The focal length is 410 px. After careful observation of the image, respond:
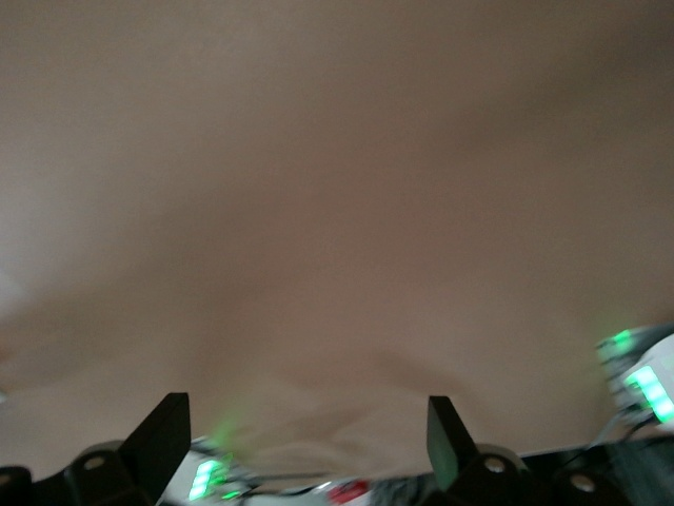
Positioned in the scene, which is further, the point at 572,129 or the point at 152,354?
the point at 152,354

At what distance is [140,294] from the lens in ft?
2.260

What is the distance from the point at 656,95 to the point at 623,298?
0.273 m

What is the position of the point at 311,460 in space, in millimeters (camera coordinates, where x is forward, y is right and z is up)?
(928, -65, -470)

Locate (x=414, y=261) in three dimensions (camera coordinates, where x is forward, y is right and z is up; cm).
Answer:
(56.7, 10.4, -1.0)

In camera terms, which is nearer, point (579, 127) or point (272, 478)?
point (579, 127)

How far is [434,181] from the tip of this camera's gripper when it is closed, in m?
0.385

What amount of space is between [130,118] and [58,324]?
19.21 inches

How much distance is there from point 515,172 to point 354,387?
47.0 centimetres

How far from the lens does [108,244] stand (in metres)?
0.634

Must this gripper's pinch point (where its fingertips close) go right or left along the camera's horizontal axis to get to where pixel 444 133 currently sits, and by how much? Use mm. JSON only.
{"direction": "right", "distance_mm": 130}

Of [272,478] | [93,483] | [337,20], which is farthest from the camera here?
[272,478]

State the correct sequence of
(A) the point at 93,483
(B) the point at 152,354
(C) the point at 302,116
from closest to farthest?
(A) the point at 93,483, (C) the point at 302,116, (B) the point at 152,354

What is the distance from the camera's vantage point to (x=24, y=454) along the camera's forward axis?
1.135m

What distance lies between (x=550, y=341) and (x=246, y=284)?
47.3 centimetres

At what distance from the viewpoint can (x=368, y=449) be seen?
0.867 metres

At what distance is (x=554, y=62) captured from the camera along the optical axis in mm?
404

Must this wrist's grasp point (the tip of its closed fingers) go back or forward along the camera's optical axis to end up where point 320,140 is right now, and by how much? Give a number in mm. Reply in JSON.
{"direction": "forward", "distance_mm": 323}

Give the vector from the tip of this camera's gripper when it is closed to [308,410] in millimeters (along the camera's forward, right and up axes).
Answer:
(647, -52, -251)

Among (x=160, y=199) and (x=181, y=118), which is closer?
(x=181, y=118)

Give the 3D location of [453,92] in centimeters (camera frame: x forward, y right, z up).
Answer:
(43.4, 12.2, 17.4)

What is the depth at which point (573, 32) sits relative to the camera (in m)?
0.387

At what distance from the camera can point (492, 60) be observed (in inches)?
16.21

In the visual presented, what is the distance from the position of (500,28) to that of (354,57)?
0.481 ft

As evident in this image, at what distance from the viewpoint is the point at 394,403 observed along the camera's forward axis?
757 mm

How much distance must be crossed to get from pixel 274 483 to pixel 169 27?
100.9cm

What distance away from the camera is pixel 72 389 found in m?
0.901
